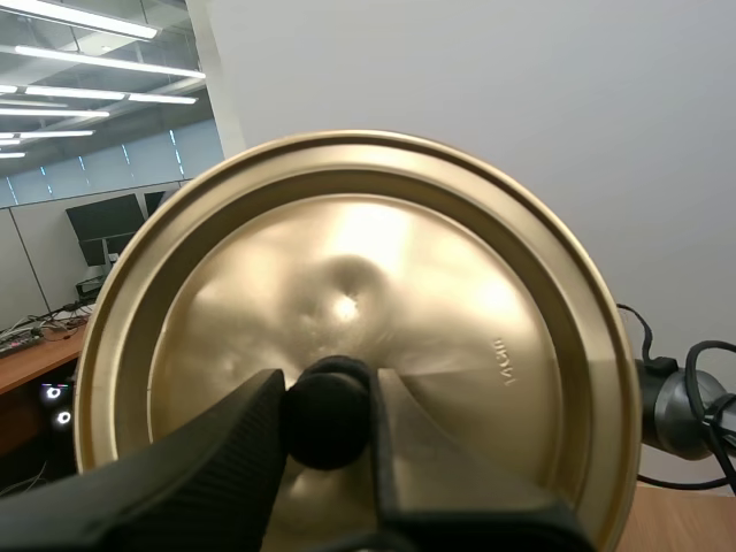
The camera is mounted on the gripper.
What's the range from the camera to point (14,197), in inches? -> Around 148.3 in.
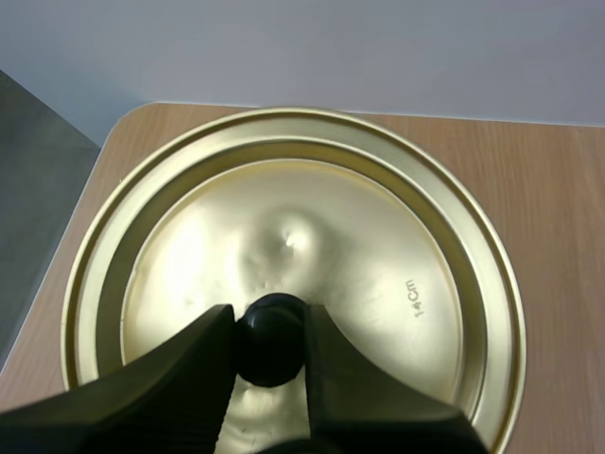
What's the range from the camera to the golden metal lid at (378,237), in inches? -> Around 6.2 in.
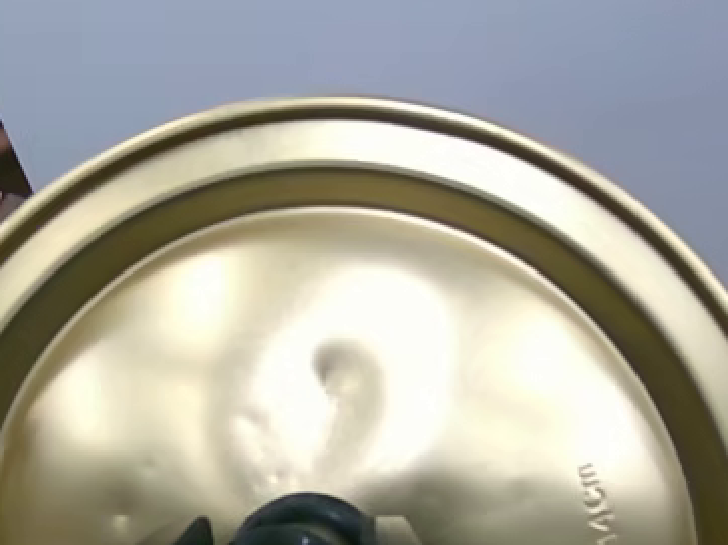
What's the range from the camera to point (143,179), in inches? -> Around 6.3 in.
